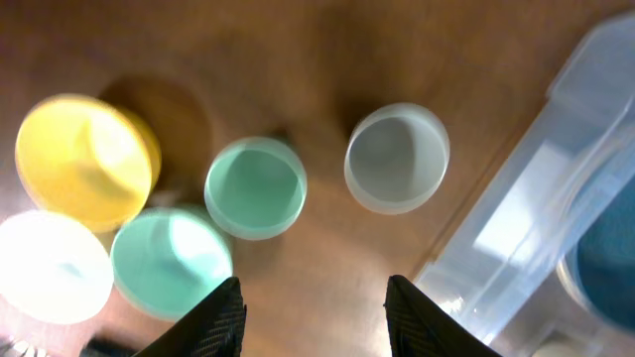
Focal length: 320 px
**Question:** answer left or right: which way must the yellow bowl at (82, 152) move to be horizontally centred in the image?
**Answer:** Right.

**Question:** Say whether the yellow bowl at (82, 152) appears up or down from the green cup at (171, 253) in the image.
**Answer:** Up.

**Question:** Without touching the camera, which way should the green cup be moved sideways so that it's centred horizontally in the frame?
**Answer:** Right.

